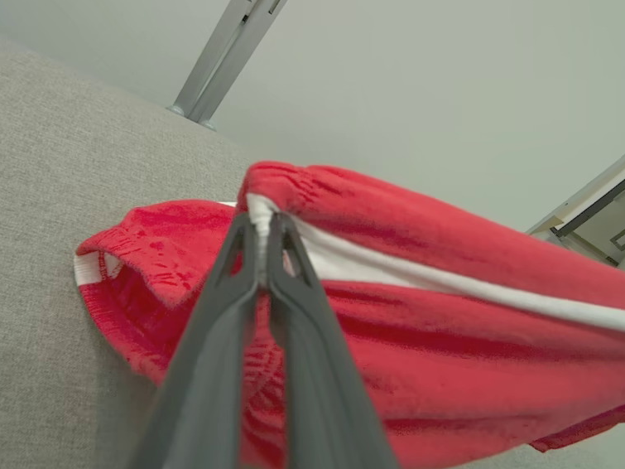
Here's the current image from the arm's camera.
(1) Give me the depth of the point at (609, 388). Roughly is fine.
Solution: 163 millimeters
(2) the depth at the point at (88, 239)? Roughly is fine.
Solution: 212 millimeters
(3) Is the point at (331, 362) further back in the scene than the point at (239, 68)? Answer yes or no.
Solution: no
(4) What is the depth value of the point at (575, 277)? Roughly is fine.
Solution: 146 millimeters
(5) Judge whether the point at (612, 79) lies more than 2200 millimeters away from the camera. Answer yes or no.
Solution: no
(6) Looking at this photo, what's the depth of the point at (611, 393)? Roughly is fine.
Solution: 165 millimeters
